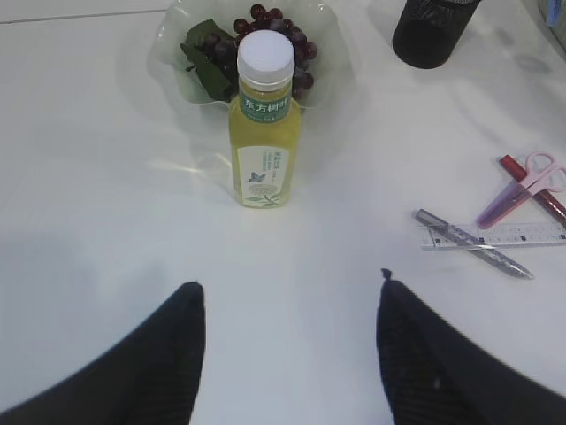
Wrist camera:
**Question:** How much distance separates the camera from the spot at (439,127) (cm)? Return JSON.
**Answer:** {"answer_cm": 53.6}

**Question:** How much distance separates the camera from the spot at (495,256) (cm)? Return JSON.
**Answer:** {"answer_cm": 45.8}

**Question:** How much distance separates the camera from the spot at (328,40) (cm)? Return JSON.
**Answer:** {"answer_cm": 53.0}

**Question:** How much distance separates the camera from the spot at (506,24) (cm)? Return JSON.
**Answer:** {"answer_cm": 62.3}

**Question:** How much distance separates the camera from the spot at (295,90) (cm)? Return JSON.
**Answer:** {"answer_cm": 49.2}

